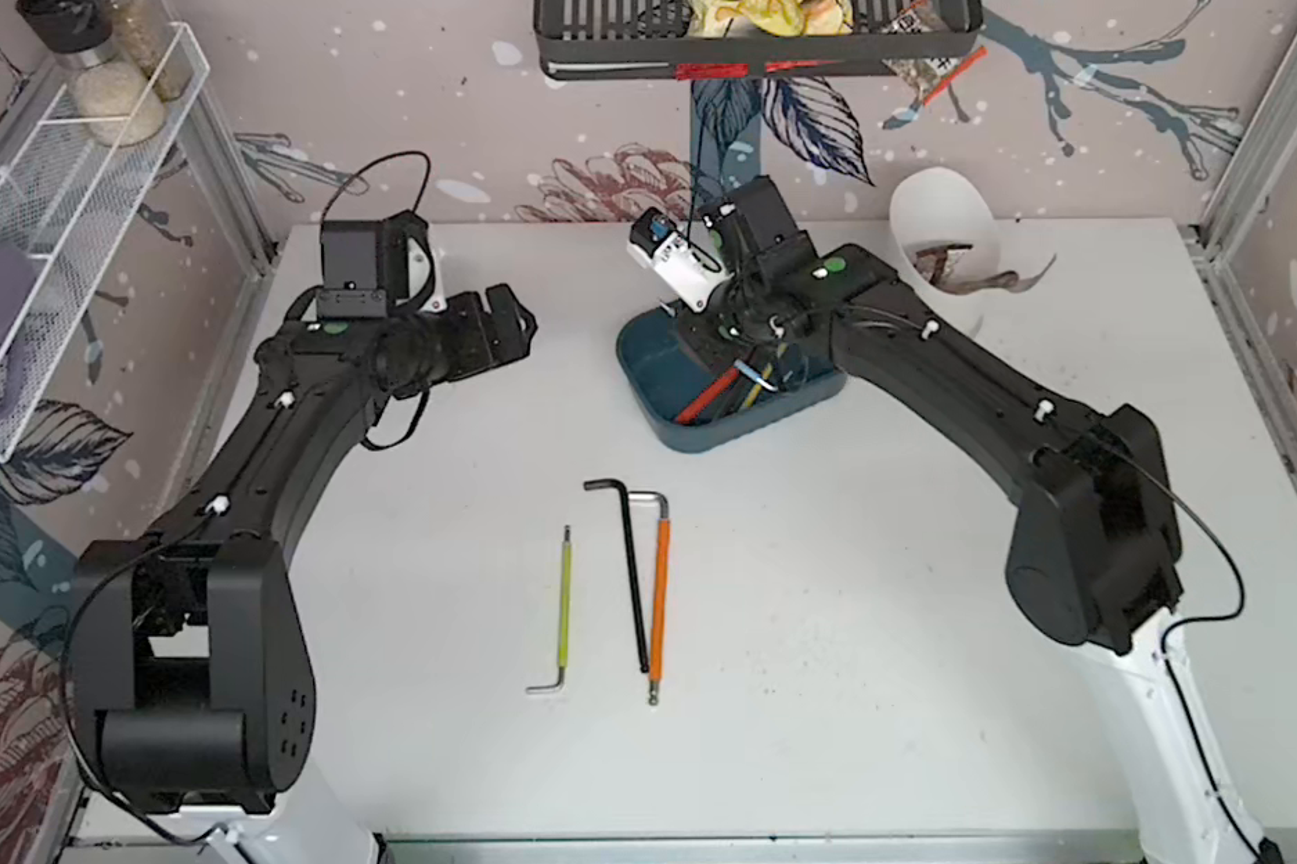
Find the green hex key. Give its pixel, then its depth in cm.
(568, 555), 96.6 cm
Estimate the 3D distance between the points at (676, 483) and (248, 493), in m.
0.544
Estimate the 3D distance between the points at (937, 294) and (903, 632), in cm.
34.3
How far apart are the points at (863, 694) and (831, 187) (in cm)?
61.3
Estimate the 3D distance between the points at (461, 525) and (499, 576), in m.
0.067
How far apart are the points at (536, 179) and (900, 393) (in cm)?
68.7
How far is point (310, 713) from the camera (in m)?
0.523
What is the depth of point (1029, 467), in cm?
58.6
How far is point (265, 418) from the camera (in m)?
0.580
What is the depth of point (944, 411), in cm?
65.1
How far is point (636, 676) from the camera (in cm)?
89.4
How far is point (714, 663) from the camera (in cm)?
89.6
